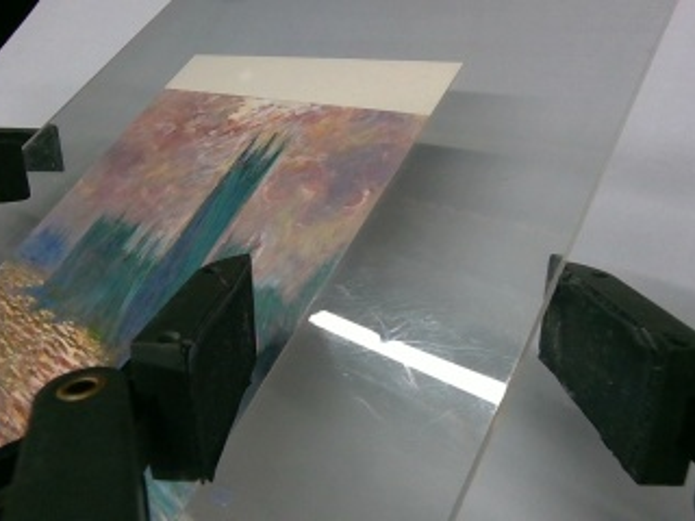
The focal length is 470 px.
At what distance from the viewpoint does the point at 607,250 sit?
0.123 m

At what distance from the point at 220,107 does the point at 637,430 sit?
0.164 meters

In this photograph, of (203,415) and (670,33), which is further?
(670,33)

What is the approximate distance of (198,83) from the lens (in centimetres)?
19.6

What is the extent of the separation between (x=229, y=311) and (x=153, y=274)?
0.070 metres

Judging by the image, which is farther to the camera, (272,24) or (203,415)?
(272,24)

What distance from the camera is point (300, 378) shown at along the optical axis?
0.084 metres

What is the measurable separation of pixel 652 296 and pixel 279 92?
0.132 meters

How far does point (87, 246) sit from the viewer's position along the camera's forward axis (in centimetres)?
15.9

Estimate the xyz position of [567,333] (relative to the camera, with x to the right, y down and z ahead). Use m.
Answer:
(0.040, 0.013, 0.084)

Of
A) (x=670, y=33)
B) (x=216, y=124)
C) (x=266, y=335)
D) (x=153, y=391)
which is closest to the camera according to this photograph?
(x=153, y=391)

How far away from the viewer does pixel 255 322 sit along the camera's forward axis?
90 mm

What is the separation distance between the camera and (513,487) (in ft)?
0.369

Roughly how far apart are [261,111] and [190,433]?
124 mm

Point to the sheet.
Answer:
(444,270)

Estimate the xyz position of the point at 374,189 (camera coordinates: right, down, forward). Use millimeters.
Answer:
(7, -18, 122)

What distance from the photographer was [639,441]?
67 millimetres

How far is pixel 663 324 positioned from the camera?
0.219ft
